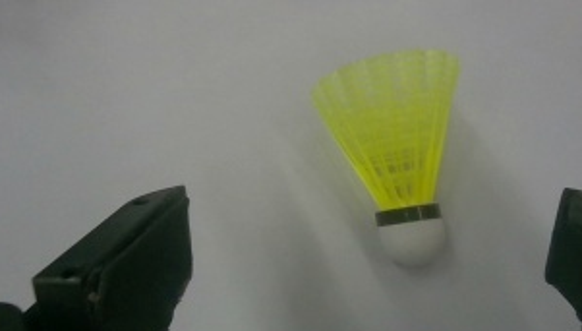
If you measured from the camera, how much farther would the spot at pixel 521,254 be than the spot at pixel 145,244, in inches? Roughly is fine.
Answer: 4
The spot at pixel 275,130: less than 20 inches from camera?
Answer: Yes.
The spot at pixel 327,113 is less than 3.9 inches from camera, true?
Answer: No.
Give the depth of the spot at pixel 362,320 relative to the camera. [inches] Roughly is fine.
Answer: 7
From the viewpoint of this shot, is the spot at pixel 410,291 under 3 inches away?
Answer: No.
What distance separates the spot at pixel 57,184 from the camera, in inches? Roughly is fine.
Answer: 8
